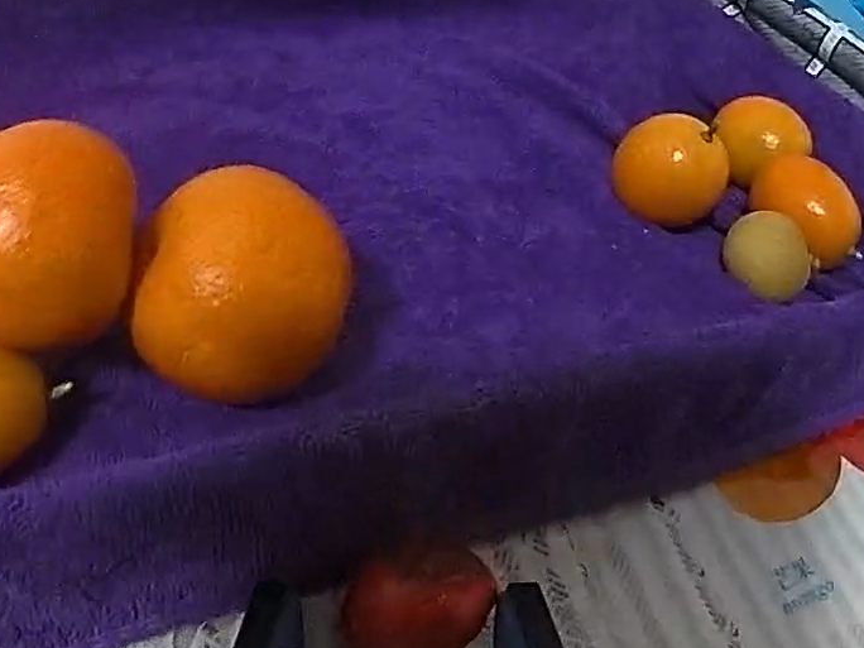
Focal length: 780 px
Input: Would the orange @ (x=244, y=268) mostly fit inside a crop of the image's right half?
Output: no
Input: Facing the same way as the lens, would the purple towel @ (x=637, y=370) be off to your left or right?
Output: right
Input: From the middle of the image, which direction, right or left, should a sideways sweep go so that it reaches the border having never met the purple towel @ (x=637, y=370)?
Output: left
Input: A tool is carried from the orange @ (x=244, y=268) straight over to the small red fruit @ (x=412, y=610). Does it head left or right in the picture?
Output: right
